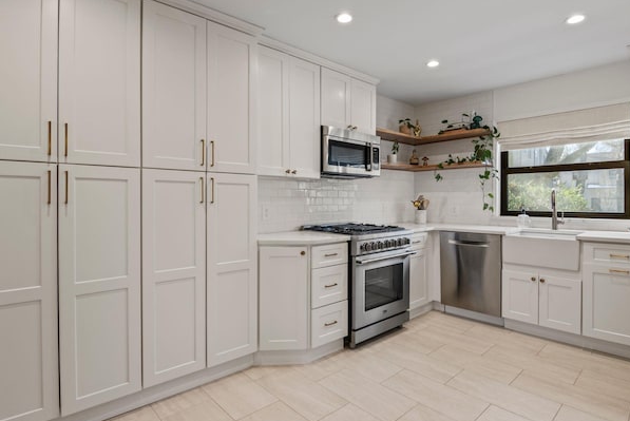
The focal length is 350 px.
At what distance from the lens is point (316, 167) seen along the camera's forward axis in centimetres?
320

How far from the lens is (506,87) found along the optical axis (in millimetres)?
3937

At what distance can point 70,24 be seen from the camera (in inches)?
73.5

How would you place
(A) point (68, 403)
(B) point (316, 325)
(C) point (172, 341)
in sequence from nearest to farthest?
1. (A) point (68, 403)
2. (C) point (172, 341)
3. (B) point (316, 325)

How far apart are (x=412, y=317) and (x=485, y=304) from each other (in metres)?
0.75

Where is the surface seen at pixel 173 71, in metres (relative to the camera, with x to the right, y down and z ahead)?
(-0.90, -0.89, 2.23)

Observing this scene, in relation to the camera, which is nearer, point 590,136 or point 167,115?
point 167,115

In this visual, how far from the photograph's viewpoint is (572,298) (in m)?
2.99

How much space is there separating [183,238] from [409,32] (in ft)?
7.47

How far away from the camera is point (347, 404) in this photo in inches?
85.2

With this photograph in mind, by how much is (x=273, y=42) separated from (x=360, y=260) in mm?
1932

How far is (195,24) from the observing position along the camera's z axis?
232 cm

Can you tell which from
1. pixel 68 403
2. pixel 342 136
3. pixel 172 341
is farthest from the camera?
pixel 342 136

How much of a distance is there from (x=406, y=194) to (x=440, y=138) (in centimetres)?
85

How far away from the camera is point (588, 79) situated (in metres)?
3.40

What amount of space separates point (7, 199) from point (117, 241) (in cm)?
52

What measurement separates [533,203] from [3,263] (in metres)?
4.54

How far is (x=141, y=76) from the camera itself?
6.92 ft

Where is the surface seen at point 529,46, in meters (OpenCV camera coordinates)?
(1.82, -1.39, 2.92)

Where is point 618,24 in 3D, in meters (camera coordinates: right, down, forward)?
(2.24, -1.37, 2.52)

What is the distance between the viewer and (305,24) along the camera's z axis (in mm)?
2604

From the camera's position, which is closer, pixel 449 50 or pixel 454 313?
pixel 449 50

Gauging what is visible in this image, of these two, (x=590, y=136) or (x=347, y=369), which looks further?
(x=590, y=136)
